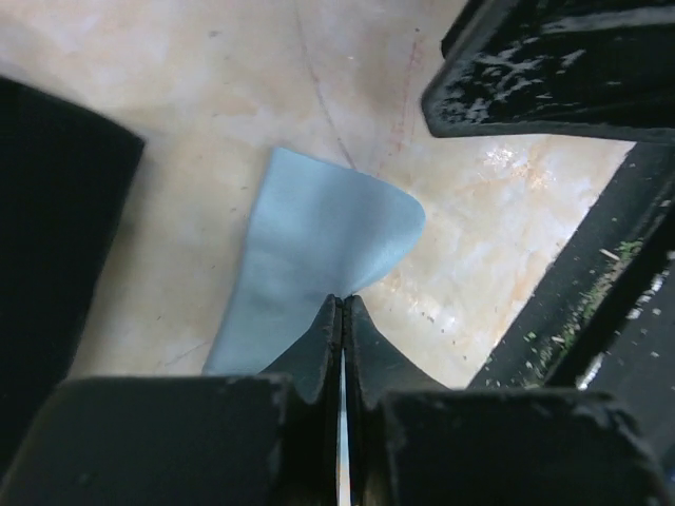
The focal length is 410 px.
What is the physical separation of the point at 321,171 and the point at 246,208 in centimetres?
3.1

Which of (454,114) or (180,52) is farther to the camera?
(180,52)

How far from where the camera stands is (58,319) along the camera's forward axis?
142 mm

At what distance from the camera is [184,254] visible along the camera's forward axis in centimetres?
15.7

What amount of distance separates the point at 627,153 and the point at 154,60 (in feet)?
0.597

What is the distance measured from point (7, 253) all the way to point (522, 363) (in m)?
0.214

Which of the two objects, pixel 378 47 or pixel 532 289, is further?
pixel 532 289

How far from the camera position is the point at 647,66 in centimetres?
7.6

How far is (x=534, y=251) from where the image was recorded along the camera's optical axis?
0.166 m

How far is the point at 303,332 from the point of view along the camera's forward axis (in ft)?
0.532

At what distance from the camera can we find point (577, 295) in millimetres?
188

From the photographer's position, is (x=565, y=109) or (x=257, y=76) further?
(x=257, y=76)

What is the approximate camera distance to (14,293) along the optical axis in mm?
146

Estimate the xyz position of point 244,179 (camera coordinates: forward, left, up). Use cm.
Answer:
(15.3, 3.7, 2.7)

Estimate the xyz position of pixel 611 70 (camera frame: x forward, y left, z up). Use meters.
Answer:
(0.078, -0.052, 0.035)

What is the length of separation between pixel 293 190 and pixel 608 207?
0.138 meters

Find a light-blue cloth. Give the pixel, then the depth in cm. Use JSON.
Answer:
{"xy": [316, 242], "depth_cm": 15.6}

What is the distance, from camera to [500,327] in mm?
171
